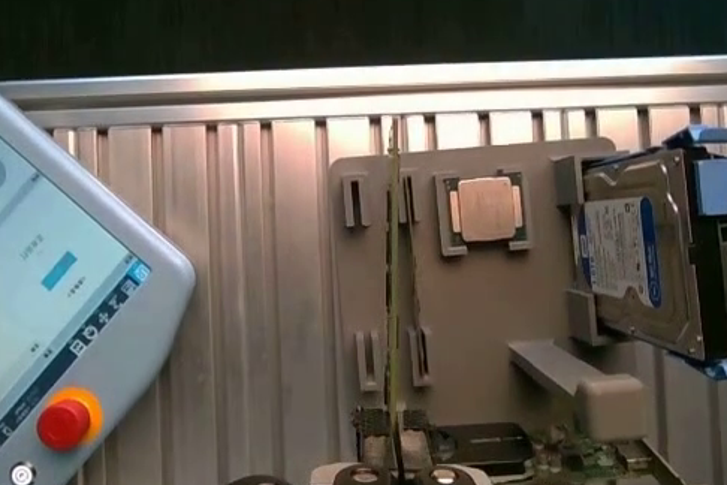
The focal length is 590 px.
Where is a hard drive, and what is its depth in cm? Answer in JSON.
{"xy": [655, 244], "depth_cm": 30.2}
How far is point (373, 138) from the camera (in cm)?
43.4
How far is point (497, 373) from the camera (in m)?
0.413
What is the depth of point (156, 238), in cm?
38.5
